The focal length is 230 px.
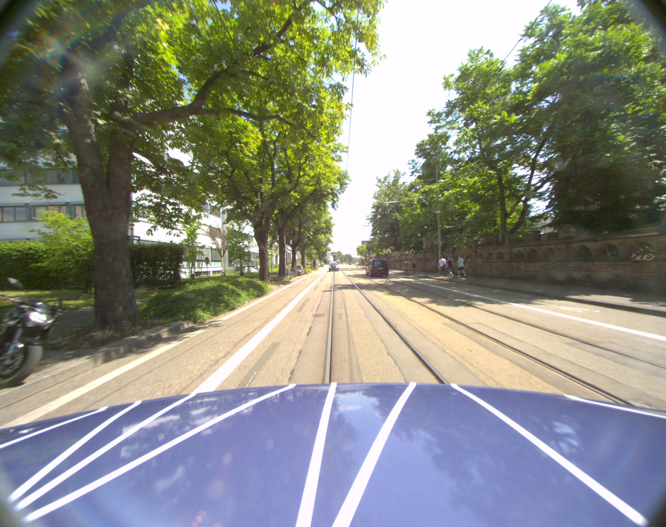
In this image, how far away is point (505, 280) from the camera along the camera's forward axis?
48.4 feet

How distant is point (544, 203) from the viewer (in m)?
15.9

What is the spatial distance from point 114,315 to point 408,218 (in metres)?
43.6

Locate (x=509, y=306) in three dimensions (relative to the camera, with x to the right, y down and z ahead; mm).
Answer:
(6219, 1420, 8315)

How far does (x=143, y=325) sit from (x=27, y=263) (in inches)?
579

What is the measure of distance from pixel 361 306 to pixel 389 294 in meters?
3.55

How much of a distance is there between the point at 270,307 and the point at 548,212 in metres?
22.0

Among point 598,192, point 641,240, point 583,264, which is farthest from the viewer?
point 598,192

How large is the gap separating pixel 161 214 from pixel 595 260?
17.0 metres

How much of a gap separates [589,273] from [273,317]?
519 inches

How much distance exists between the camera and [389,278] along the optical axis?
22924mm

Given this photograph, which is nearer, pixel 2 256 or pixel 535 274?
pixel 535 274

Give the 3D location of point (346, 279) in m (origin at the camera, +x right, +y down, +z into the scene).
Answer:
(1.28, 1.36, 24.12)

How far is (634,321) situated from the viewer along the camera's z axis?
624 centimetres

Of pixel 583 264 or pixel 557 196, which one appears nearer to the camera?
pixel 583 264

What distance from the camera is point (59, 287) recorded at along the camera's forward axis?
1412cm

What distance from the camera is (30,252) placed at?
13830mm

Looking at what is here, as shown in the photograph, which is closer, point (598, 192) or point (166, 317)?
point (166, 317)

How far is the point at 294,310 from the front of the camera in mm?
8362

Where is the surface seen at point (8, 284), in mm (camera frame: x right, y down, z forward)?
(-19630, 1101, 14098)

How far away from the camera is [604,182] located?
16.8 m

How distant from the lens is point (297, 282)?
67.7 feet

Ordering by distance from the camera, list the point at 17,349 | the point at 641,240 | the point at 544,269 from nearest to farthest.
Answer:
1. the point at 17,349
2. the point at 641,240
3. the point at 544,269
